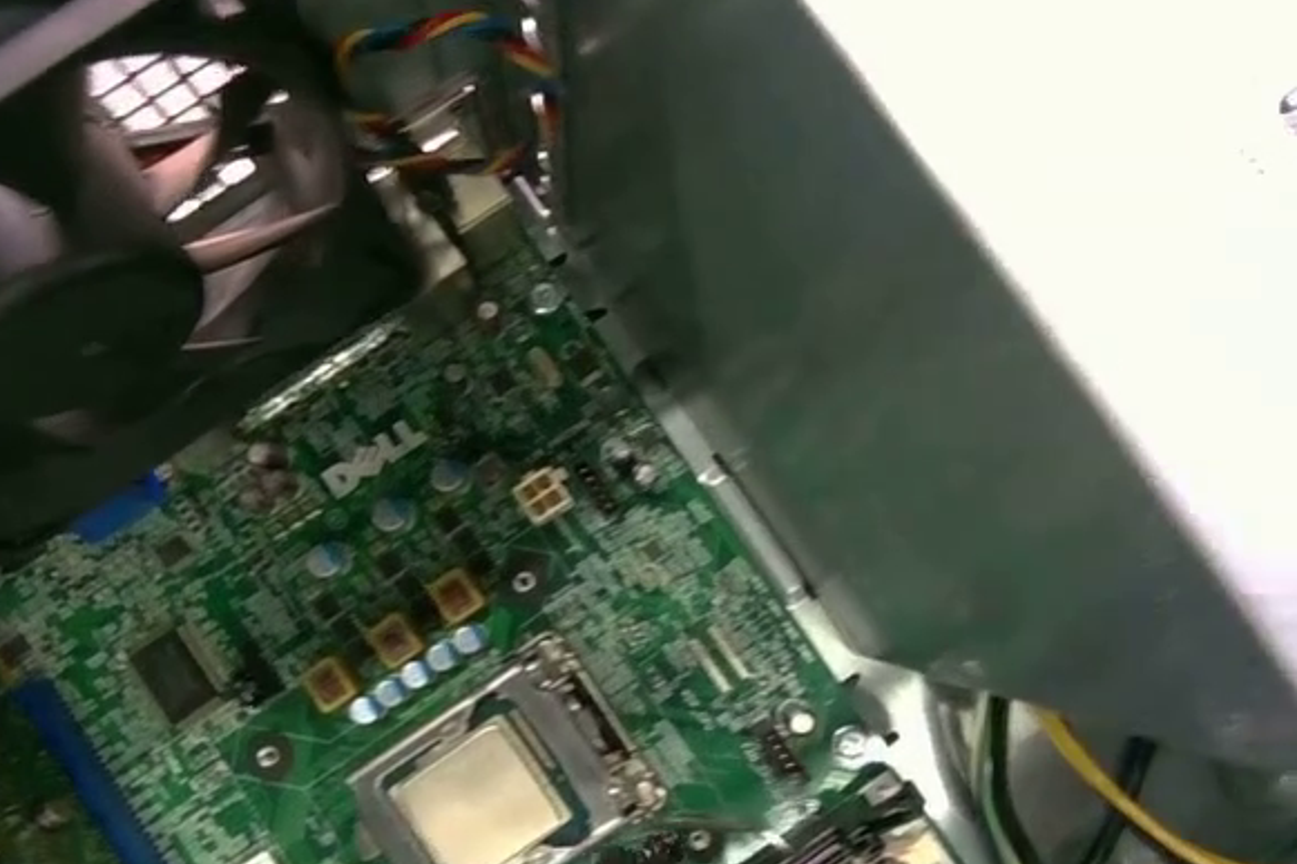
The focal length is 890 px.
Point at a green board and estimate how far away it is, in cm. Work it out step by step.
Pixel: (311, 523)
Edge pixels: (162, 849), (700, 482)
Span in pixels = sqrt((700 - 162)^2 + (849 - 482)^2) = 651 px
Actual span ≈ 15.9 cm
Depth = focal length * actual span / span in pixels = 890 * 15.9 / 651 = 21.7 cm
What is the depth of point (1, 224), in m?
0.105
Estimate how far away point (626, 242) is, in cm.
18.3
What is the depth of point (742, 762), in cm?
21.5
